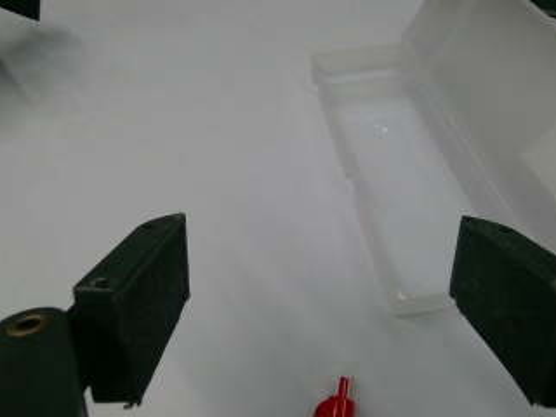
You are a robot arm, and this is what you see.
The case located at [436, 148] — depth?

0.253 m

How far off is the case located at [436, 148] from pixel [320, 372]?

0.166 m

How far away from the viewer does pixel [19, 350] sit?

0.057 m

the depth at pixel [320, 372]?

0.172 m

